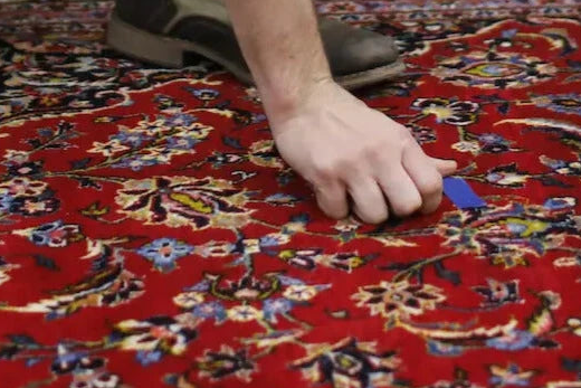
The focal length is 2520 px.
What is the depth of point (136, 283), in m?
2.013
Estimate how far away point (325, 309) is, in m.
1.966
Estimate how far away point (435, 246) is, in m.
2.044
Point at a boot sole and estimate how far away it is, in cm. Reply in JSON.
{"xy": [179, 49], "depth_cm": 242.0}
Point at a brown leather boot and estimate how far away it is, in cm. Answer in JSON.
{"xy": [202, 19], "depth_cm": 240.4}
